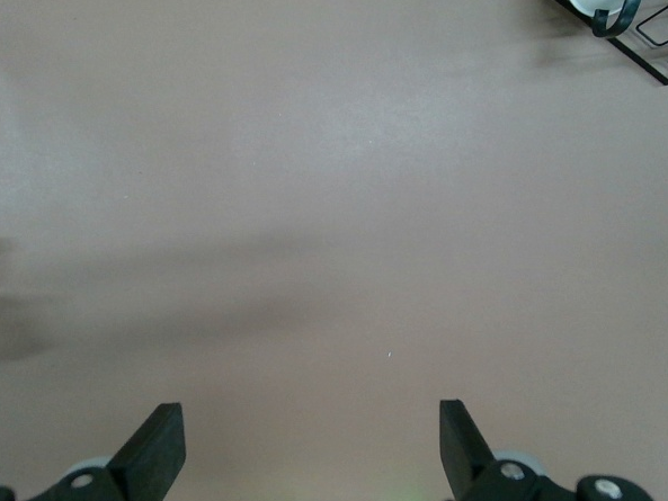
What is the depth value of the surface at (303, 173)? Roughly is fine. Tell me briefly. -> Close to 60 centimetres.
What's the camera depth reading for the surface at (42, 400)? Roughly is fine. Tell me briefly. -> I'd say 65 centimetres.
please estimate depth for the surface at (278, 395)
Roughly is fine. Tell me briefly. -> The depth is 66 centimetres.
So how far away from us is the surface at (17, 302) in this picture? Roughly is fine. Tell me briefly. -> 62 centimetres from the camera.
how far is the surface at (312, 434) from the surface at (79, 486) in real life
Roughly is fine. Tell me briefly. -> ~62 centimetres
Compute the depth of the surface at (79, 486) in camera coordinates. Roughly is fine. Tell me briefly. -> It's about 10 centimetres away.
